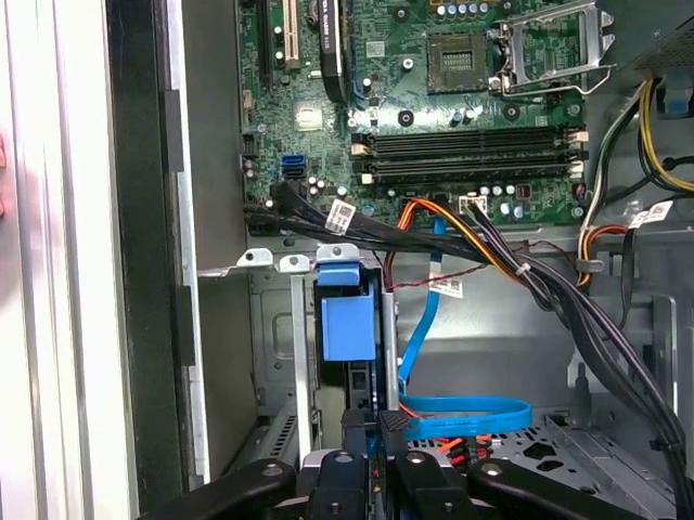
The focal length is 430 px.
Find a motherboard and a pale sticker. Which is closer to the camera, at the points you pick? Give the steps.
Motherboard: at (374, 105), depth ≈ 31.3 cm
Pale sticker: at (341, 216), depth ≈ 24.6 cm
Comparison: 24.6 < 31.3
Answer: pale sticker
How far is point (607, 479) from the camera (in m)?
0.233
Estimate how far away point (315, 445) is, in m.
0.186
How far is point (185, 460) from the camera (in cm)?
17.0
